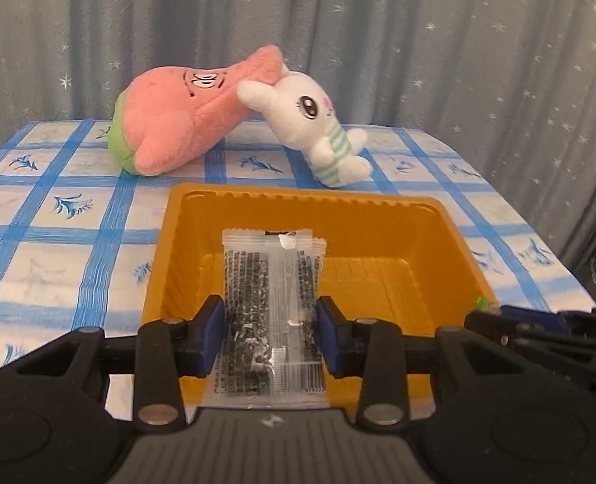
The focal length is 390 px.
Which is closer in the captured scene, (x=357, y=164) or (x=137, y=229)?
(x=137, y=229)

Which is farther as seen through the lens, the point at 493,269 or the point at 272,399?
the point at 493,269

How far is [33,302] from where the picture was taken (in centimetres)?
28.3

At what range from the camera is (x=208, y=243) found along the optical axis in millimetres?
358

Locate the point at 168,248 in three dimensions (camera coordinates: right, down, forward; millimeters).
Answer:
(-97, 6, 279)

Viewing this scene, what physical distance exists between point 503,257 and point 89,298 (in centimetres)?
46.3

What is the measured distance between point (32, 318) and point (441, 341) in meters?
0.32

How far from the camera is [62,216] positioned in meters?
0.38

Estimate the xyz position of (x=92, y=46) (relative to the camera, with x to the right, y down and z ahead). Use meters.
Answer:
(-0.361, -0.340, 0.542)

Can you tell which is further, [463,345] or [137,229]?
[137,229]

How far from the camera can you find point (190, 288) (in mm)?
315

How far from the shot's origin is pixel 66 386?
6.1cm

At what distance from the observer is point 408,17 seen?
2.107 ft

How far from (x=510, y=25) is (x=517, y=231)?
1.600ft

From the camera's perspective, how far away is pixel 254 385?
134mm

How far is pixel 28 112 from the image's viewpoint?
575mm

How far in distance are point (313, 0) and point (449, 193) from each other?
0.39 m

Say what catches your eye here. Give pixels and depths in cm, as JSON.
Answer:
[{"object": "pink plush", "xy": [184, 117], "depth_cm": 40.8}, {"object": "white bunny", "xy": [313, 127], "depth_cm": 43.2}]
